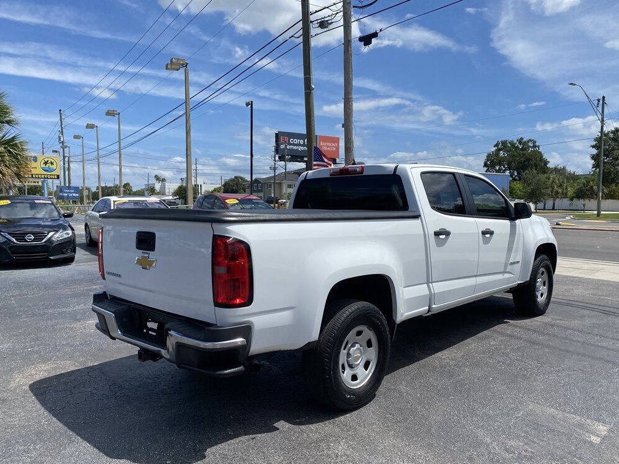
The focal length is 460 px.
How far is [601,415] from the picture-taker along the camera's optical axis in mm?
3469

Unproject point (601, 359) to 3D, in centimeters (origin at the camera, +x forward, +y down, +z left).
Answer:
(463, 128, -293)

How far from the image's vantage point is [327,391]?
3.30 metres

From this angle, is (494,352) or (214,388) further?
(494,352)

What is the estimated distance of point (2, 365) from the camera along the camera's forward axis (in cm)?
445

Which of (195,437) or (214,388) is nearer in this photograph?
(195,437)

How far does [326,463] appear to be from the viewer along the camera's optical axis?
2.85 metres

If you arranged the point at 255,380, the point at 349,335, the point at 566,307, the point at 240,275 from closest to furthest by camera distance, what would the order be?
the point at 240,275 → the point at 349,335 → the point at 255,380 → the point at 566,307

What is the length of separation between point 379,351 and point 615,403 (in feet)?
6.26

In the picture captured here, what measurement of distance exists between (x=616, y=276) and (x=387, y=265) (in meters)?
7.93

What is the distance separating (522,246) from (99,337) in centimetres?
512

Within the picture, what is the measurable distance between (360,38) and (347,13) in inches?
34.4

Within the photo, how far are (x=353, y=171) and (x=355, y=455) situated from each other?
2.79 meters

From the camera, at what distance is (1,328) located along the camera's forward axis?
5.65 m

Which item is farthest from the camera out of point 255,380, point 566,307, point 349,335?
point 566,307

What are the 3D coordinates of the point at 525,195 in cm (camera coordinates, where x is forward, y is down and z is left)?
(6704, -524, -3135)

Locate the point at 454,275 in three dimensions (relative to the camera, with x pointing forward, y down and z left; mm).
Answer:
(4515, 426, -1418)

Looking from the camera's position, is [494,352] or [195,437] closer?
[195,437]

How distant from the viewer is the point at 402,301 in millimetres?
3894

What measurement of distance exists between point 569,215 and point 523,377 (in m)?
46.5

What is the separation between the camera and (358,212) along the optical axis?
144 inches

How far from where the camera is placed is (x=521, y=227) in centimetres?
566

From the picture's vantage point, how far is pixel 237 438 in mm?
3142
